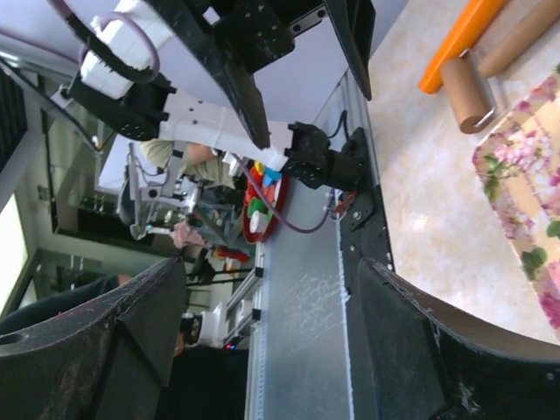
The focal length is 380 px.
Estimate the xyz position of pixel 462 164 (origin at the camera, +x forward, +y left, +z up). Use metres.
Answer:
(0.442, -0.214, 0.053)

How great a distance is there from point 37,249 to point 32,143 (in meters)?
1.239

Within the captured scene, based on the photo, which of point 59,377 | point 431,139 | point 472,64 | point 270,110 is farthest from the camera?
point 270,110

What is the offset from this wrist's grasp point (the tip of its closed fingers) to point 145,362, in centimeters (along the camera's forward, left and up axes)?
(-4.5, 3.3, -2.1)

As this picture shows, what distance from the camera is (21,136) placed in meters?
4.274

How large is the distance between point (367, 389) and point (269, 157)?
0.360m

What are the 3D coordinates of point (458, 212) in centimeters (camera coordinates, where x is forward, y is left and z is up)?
(43.0, -20.4, -0.2)

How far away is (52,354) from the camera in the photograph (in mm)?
62

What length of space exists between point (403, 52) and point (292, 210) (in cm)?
44.2

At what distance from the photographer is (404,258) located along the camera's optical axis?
500 mm

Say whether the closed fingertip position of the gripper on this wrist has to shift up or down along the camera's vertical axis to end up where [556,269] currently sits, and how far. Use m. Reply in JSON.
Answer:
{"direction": "down", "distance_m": 0.028}

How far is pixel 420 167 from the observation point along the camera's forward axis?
517 millimetres

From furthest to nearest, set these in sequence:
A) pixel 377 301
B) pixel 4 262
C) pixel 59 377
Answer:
pixel 4 262 > pixel 377 301 > pixel 59 377

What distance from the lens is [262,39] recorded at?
10.81 inches

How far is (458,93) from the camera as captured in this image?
43.6 cm

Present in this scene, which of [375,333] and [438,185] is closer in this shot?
[375,333]

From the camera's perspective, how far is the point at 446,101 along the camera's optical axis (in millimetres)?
499

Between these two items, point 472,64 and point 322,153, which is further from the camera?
point 322,153

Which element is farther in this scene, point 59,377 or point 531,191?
point 531,191

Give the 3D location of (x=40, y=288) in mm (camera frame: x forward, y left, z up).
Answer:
(4538, 2903, -949)

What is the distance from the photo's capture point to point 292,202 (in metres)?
0.957

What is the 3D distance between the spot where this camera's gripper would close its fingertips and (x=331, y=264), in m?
0.541

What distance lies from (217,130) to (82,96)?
0.179 m

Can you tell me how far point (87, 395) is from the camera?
0.238 ft

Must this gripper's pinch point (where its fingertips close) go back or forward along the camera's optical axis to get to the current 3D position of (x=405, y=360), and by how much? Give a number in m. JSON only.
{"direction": "back", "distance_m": 0.055}

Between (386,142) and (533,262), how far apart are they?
340 millimetres

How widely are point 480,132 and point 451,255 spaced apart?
14.3cm
